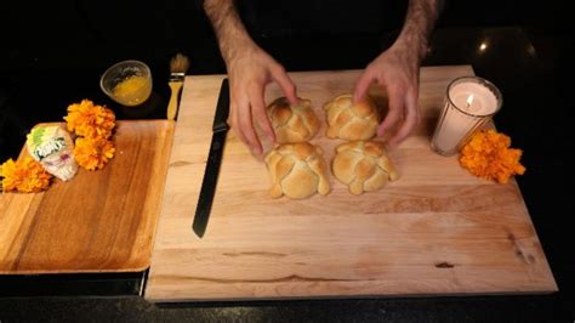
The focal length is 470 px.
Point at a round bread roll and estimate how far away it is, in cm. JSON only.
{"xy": [363, 166], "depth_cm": 81.6}
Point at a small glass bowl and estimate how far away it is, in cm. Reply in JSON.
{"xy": [127, 83], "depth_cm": 100.0}
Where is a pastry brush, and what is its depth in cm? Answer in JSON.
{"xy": [176, 81], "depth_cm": 101.7}
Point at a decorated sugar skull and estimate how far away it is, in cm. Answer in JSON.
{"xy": [53, 151], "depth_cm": 84.2}
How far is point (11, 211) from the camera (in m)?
0.867
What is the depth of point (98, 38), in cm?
131.8
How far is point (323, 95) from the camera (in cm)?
96.2
